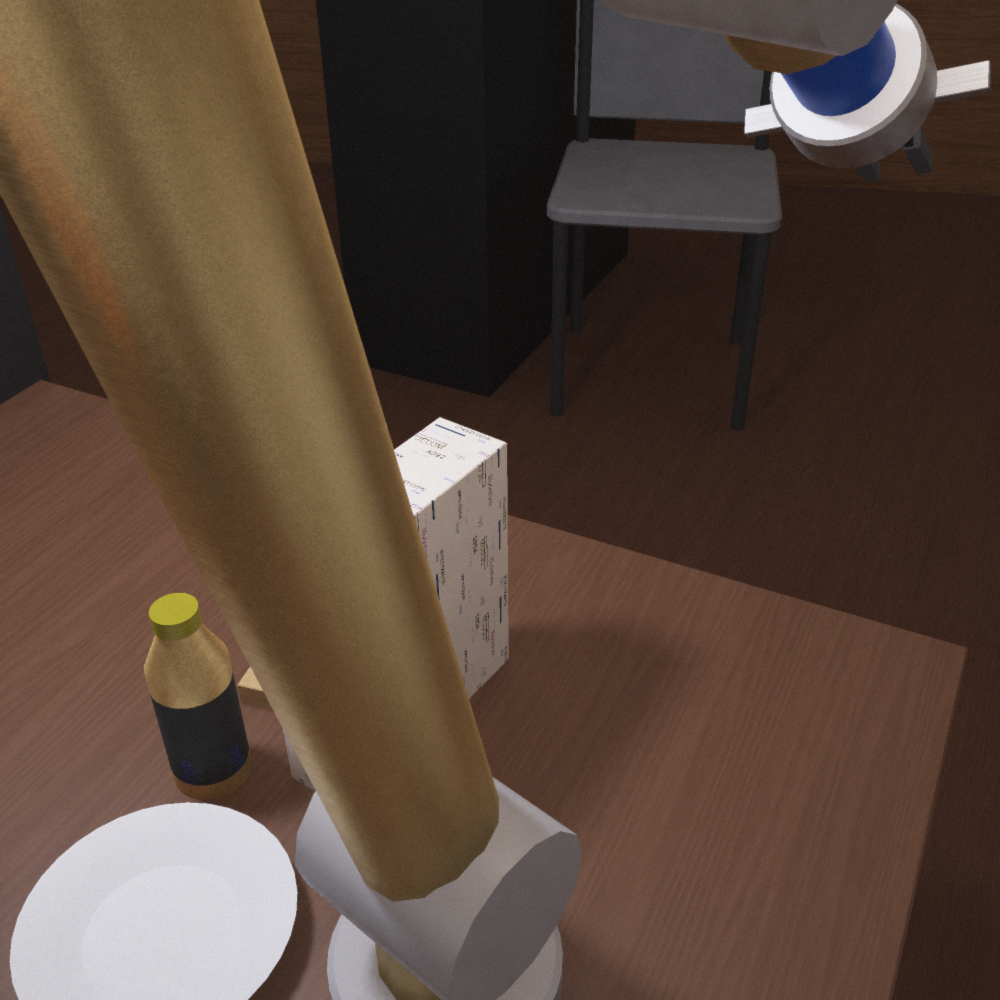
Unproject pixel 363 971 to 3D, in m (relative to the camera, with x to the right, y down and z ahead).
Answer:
(-0.076, 0.262, 0.615)

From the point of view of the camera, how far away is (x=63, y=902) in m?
0.678

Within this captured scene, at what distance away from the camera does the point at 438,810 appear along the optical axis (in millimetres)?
476

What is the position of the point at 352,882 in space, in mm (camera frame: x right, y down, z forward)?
(-73, 188, 545)

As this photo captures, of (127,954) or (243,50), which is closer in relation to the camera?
(243,50)

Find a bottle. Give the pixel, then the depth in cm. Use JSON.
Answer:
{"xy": [195, 701], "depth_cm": 70.0}

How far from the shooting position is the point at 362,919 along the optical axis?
548 millimetres

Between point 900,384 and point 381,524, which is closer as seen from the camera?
point 381,524

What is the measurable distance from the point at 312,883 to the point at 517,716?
265mm

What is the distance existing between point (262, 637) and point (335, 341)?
0.382 feet

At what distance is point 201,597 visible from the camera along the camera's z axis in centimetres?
92.4

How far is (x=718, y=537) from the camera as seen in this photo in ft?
6.606

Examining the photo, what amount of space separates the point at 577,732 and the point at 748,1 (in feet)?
1.691

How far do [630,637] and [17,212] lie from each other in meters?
0.672

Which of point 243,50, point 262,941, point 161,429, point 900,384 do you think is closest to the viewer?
point 243,50

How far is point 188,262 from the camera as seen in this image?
274 mm

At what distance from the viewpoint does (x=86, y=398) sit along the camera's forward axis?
1187 millimetres

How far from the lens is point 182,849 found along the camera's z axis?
0.713 meters
